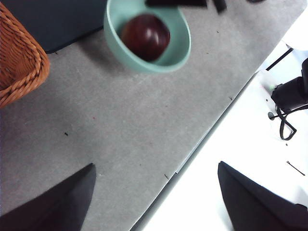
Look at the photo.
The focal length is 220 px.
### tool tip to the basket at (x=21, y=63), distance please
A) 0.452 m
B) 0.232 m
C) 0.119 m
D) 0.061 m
B

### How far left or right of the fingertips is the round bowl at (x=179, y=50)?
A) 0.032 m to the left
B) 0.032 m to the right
B

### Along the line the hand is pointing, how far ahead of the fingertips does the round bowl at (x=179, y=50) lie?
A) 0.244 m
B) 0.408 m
A

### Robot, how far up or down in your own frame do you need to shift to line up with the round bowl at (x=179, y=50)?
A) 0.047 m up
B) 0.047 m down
A

